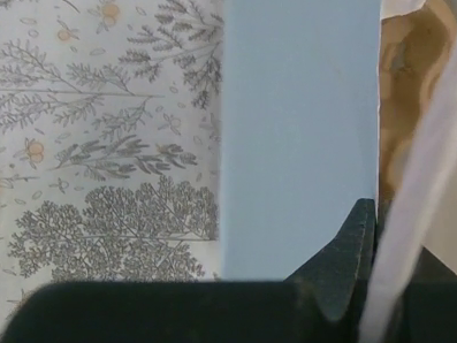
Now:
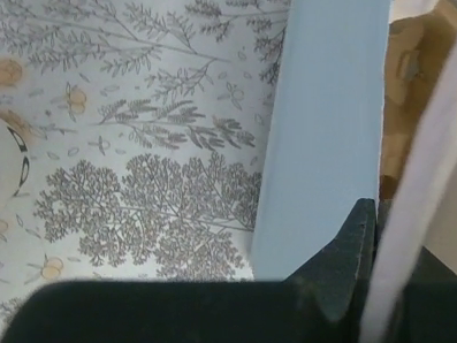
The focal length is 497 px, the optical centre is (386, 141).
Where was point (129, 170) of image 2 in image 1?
[88, 203]
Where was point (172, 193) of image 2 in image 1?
[129, 218]
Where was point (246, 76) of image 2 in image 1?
[180, 106]
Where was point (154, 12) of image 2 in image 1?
[93, 67]
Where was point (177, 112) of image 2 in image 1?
[124, 146]
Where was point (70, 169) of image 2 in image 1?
[36, 211]
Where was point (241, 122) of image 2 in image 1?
[182, 145]
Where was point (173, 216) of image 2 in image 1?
[133, 238]
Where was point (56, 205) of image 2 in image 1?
[27, 244]
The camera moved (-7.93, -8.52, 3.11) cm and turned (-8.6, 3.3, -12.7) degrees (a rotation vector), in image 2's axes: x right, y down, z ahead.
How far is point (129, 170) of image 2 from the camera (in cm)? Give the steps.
Same point in image 1: (88, 203)
Lens distortion: small
Corrected for the turn = (88, 203) rotated by (8.6, -3.3, 12.7) degrees = (49, 57)
Parallax in y = 57 − 170 = -113 px
Pixels from centre = 57 − 141 = -84 px
Depth = (focal length × move down − pixels from centre × move ahead) / parallax = (497 × (-8.52) − (-84) × 3.11) / (-113) = (-4234.44 − (-261.24)) / (-113) = -3973.2 / (-113) = 35.2 cm
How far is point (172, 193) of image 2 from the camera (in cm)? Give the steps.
Same point in image 1: (129, 218)
Lens distortion: small
Corrected for the turn = (129, 218) rotated by (8.6, -3.3, 12.7) degrees = (90, 82)
Parallax in y = 82 − 193 = -111 px
Pixels from centre = 82 − 141 = -59 px
Depth = (focal length × move down − pixels from centre × move ahead) / parallax = (497 × (-8.52) − (-59) × 3.11) / (-111) = (-4234.44 − (-183.49)) / (-111) = -4050.95 / (-111) = 36.5 cm
